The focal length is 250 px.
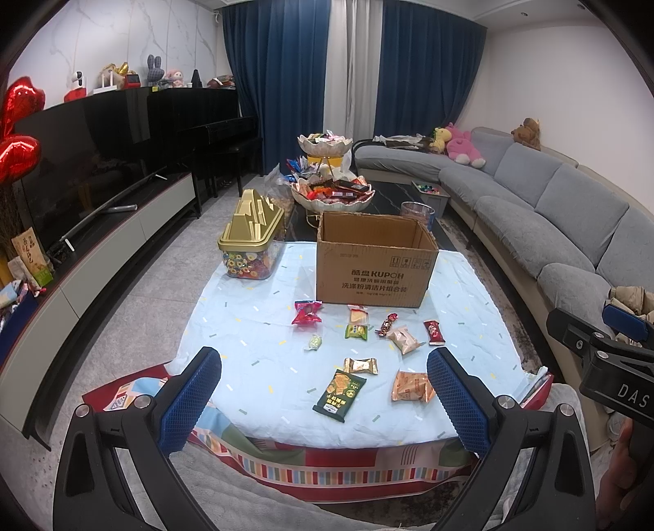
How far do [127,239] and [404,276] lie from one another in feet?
4.42

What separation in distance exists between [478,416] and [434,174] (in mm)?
2272

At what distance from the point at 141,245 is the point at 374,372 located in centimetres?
141.7

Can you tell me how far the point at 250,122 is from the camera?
2254mm

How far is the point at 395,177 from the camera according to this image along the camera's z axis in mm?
2019

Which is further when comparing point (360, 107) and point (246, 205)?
point (360, 107)

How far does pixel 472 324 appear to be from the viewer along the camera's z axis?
490mm

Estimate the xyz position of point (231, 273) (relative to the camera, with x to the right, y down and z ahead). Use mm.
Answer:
(-233, -11, 601)

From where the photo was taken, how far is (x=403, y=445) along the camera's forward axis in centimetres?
30.6

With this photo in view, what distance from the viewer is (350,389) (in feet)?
1.23

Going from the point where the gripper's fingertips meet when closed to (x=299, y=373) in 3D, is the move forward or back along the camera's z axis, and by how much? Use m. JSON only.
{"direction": "forward", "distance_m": 0.276}

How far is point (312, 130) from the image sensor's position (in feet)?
8.03

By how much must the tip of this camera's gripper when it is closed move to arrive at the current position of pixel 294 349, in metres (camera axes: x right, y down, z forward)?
(-0.054, 0.096, 0.317)

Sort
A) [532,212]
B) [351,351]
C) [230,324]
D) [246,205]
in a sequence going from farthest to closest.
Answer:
[532,212] > [246,205] > [230,324] > [351,351]

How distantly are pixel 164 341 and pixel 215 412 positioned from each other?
2.582 ft

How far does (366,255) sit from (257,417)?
1.106ft

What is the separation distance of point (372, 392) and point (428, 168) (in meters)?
2.07

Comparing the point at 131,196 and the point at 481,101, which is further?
the point at 481,101

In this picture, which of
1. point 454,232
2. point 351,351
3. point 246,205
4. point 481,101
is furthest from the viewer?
point 481,101

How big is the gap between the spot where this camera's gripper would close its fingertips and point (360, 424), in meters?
0.28

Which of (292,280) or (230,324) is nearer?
(230,324)

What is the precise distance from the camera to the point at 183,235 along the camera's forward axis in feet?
5.30

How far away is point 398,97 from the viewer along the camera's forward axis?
2206 millimetres

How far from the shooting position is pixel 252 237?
1.777 feet

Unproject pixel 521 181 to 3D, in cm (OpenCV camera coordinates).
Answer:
(159.7, -78.1, 146.1)

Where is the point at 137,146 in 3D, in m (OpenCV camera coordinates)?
(-1.347, -0.946, 1.256)

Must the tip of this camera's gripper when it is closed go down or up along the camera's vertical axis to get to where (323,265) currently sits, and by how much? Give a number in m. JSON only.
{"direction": "up", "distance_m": 0.059}
